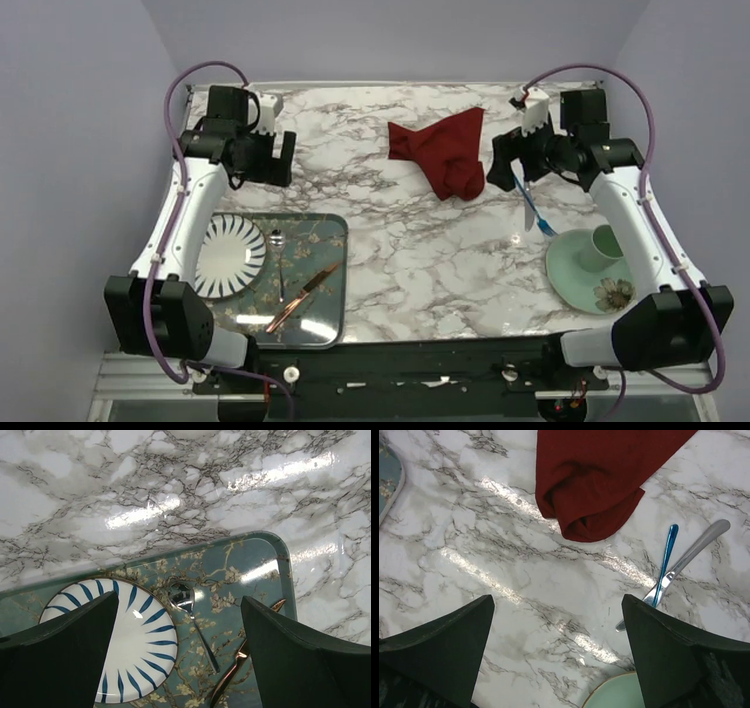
Relative to my fingers, the blue fork at pixel (671, 546) is on my right.
Along the tool axis, the blue fork at pixel (671, 546) sits beyond the tool tip by 6.3 inches.
I need to move sideways to line up with the silvery utensil at pixel (703, 540), and the move is 8.2 inches right.
The axial distance from the jaws to the silvery utensil at pixel (703, 540) is 6.5 inches.
